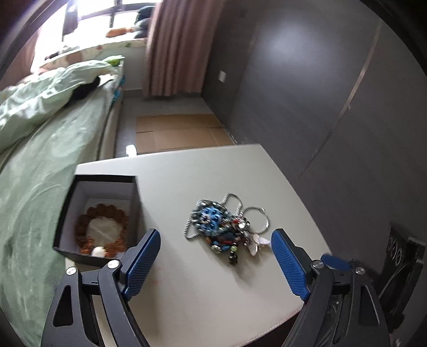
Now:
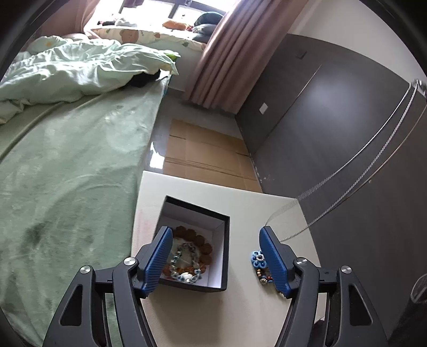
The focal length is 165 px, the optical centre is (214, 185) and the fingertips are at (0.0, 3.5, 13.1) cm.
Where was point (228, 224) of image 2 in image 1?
[136, 185]
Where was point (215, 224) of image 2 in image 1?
[130, 191]
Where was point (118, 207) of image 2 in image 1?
[58, 203]
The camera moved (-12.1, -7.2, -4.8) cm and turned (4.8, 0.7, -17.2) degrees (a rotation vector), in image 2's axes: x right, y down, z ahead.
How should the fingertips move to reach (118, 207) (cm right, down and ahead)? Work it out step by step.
Same point in image 1: (58, 203)
Lens distortion: too large to triangulate
Depth: about 23.3 cm
Right of the camera: about -15.6 cm
Down from the camera: about 3.5 cm
Offset = (right, down, depth) - fingertips = (-15.6, 3.5, 23.3) - (0.0, 3.5, 13.1) = (-15.6, 0.0, 10.2) cm
Between the fingers? no
